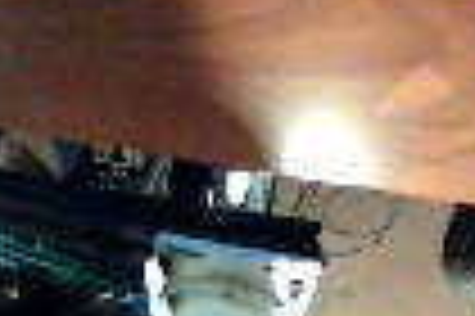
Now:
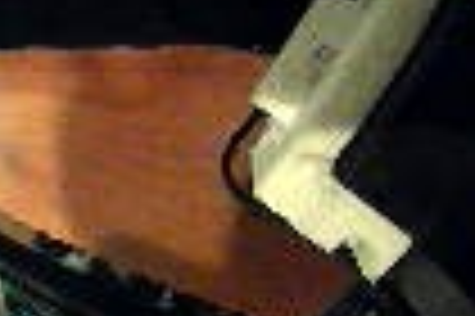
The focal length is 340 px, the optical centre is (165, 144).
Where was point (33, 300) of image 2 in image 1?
out of view
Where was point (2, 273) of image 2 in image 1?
out of view
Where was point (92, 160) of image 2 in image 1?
out of view
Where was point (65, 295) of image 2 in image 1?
out of view
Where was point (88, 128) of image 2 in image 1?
out of view
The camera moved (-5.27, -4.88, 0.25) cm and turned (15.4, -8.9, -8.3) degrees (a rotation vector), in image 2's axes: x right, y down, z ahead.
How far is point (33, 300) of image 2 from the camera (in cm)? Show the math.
Match in image 1: out of view, so can't triangulate
Estimated depth ≈ 37.5 cm
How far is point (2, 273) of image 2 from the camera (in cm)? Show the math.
Match in image 1: out of view, so can't triangulate
Estimated depth ≈ 40.2 cm
